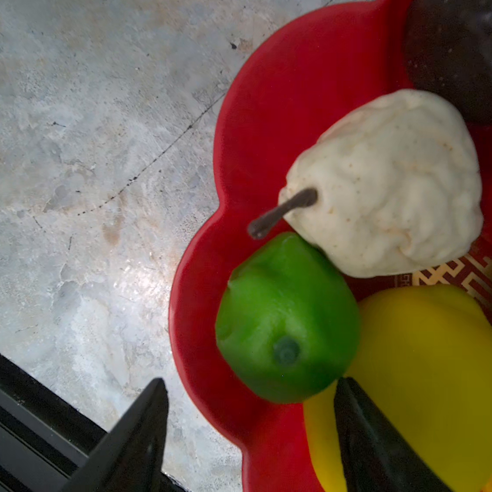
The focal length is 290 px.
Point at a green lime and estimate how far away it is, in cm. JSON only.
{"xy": [286, 321], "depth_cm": 7.9}
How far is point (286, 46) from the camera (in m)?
0.109
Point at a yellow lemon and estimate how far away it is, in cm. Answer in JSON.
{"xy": [432, 368], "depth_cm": 9.4}
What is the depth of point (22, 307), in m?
0.177
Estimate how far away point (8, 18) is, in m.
0.176
